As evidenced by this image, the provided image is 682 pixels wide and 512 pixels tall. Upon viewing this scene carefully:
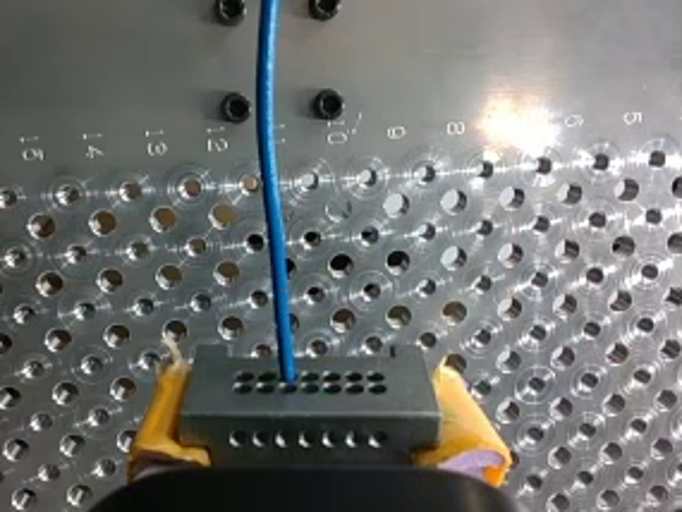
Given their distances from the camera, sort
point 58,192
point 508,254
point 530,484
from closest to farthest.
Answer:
point 58,192 < point 508,254 < point 530,484

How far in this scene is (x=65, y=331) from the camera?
0.25 metres

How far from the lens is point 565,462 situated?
279 millimetres

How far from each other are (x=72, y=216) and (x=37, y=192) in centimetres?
1.4

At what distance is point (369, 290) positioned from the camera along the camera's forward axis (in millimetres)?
260

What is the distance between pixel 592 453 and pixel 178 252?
0.569 feet

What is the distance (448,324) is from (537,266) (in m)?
0.04

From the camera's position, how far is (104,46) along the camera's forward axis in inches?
8.98

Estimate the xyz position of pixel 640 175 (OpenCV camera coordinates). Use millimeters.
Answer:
(103, -27, 258)

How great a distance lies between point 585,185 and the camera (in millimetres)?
257

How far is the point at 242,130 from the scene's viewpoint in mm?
239

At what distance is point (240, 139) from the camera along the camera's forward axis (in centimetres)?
23.9

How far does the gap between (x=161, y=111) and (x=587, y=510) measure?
0.718ft

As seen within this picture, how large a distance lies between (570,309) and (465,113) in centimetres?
8.2

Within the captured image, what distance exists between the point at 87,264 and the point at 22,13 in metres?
0.08

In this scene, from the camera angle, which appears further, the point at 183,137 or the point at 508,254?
the point at 508,254

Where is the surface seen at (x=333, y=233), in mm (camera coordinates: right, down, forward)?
(-3, -8, 249)

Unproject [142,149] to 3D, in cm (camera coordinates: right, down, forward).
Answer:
(-6.5, -3.5, 23.6)

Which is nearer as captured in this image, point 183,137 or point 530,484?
point 183,137

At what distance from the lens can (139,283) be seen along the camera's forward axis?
0.24 metres

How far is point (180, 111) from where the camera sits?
23.5 centimetres

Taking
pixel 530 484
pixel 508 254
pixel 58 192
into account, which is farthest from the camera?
pixel 530 484

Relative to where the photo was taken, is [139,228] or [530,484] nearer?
[139,228]
